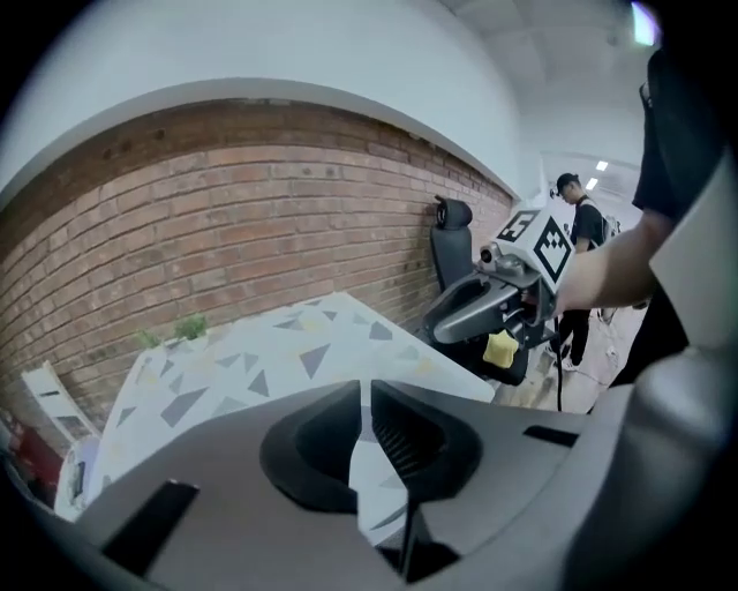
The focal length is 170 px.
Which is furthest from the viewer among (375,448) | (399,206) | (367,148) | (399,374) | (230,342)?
(399,206)

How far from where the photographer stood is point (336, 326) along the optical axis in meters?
0.487

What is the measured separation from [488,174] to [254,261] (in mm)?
1635

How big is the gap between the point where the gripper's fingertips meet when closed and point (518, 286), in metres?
0.159

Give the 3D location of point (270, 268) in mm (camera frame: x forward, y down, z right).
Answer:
(528, -91, -309)

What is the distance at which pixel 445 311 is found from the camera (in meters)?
0.214

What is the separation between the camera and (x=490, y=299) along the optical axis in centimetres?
15.6

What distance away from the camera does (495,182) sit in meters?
1.208

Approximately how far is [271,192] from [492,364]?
988 mm

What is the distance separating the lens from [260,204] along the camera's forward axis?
0.445 metres

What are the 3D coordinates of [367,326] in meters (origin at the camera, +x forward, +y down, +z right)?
(0.481, 0.084, 0.007)

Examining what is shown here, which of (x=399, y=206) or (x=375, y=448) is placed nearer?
(x=375, y=448)

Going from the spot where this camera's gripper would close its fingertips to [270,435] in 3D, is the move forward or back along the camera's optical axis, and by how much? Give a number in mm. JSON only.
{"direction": "back", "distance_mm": 66}

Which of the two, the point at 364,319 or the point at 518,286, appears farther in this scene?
the point at 364,319

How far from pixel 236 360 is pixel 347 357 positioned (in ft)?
0.891

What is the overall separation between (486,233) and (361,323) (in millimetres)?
1603

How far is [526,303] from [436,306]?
106mm

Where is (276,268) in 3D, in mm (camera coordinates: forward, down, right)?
(539, -92, -294)

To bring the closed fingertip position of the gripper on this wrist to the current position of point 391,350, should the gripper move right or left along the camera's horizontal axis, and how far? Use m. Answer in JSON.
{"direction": "right", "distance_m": 0.054}

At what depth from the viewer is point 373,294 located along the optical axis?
2.701 feet

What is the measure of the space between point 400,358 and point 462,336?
0.711 feet

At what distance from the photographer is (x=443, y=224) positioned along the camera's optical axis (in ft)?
2.519

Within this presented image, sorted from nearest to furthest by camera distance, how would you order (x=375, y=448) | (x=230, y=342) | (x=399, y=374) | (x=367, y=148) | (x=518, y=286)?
(x=518, y=286)
(x=375, y=448)
(x=399, y=374)
(x=230, y=342)
(x=367, y=148)

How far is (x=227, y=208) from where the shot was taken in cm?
39.5

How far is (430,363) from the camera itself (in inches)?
13.55

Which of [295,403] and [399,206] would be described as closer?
[295,403]

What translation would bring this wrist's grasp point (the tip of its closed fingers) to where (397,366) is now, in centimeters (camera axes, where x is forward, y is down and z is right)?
(23.3, 9.3, 6.0)
